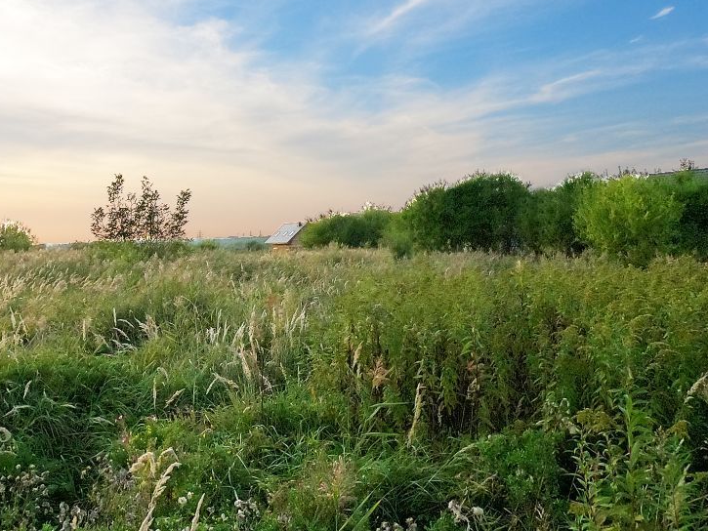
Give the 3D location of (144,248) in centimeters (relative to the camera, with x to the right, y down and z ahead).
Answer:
(-495, -40, 1576)

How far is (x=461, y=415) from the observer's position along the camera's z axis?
174 inches

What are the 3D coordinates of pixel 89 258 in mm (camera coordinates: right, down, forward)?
(-5574, -154, 14034)

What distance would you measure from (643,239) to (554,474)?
13291mm

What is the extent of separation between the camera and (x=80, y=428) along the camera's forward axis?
488 cm

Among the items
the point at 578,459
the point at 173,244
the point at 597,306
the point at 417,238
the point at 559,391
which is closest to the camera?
the point at 578,459

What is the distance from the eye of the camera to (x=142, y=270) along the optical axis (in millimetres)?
11337

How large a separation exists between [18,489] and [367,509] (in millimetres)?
1988

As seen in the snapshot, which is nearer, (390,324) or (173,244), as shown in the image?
(390,324)

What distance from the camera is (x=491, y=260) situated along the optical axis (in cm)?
1639

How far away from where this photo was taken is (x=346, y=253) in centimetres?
2019

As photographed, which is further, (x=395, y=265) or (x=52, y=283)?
(x=395, y=265)

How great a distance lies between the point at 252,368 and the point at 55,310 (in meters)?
3.14

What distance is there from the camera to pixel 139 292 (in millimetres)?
8296

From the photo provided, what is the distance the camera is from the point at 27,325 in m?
6.71

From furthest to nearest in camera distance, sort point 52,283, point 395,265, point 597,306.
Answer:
1. point 395,265
2. point 52,283
3. point 597,306

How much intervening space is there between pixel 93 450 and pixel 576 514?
10.6 feet

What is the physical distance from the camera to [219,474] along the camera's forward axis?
12.6 ft

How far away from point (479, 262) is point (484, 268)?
2814mm

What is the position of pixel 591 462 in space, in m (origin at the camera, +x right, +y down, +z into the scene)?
(0.90, 0.74, 2.67)

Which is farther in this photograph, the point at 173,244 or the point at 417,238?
the point at 417,238

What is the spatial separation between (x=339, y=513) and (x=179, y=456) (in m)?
1.01

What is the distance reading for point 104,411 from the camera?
5.07 m
